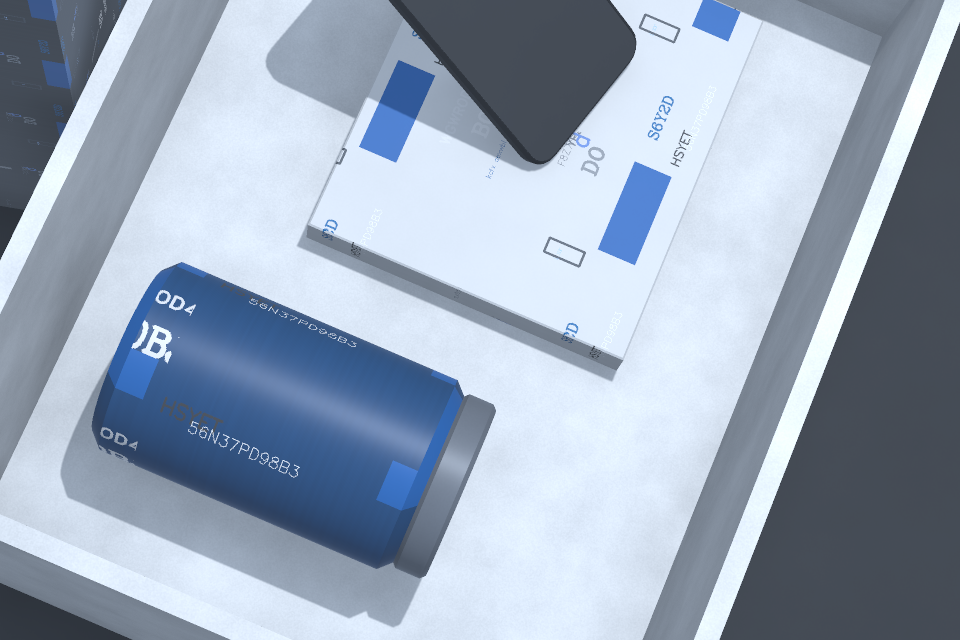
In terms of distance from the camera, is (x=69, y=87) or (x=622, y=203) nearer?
(x=69, y=87)

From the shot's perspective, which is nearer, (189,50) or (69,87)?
(69,87)

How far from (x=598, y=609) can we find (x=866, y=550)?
12.4 centimetres

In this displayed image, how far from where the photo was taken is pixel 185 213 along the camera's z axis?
110.3 centimetres

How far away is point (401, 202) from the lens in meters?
1.091

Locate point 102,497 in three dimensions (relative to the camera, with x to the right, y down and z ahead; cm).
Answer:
(-16.3, 7.7, 107.0)

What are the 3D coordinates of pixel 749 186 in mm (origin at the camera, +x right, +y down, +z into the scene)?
(123, -61, 1131)

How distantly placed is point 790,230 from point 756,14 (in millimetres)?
105

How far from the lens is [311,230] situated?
1.091 metres

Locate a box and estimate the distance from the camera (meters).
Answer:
(554,218), 1.095 meters

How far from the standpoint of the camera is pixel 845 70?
3.769 ft

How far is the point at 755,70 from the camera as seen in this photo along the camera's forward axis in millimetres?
1145

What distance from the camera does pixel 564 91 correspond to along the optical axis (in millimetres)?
1089

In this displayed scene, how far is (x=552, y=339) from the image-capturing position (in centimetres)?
109.9

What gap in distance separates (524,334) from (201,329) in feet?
0.545

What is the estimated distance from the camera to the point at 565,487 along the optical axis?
3.578 ft

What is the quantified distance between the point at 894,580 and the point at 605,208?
0.209 metres
